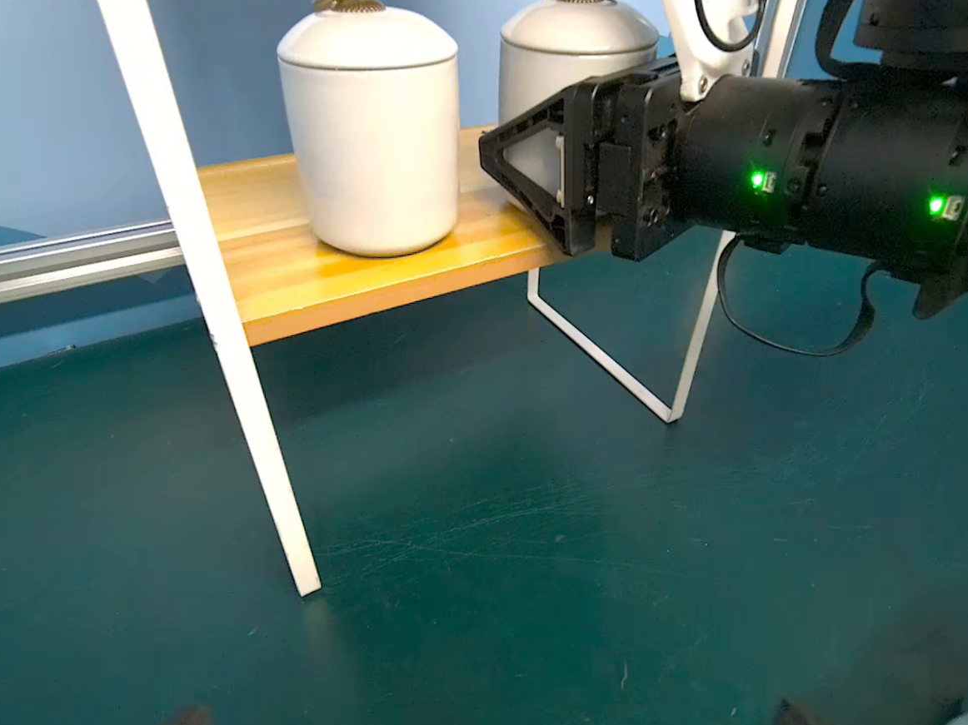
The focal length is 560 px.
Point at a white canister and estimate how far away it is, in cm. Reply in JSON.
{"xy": [364, 57], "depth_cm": 20.9}
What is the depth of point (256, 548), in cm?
32.9
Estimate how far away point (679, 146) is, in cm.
21.6
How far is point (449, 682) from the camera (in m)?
0.276
